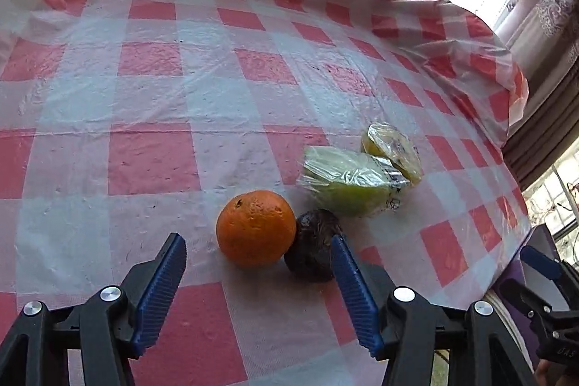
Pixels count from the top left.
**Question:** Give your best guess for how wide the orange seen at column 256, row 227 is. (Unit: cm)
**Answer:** About 3.9 cm.

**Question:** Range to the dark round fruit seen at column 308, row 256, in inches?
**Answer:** Looks like 5.6 in.

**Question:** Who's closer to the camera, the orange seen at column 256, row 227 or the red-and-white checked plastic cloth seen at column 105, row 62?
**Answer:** Closer: the orange

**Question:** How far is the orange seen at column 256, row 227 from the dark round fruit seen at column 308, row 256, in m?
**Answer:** ~0.036 m

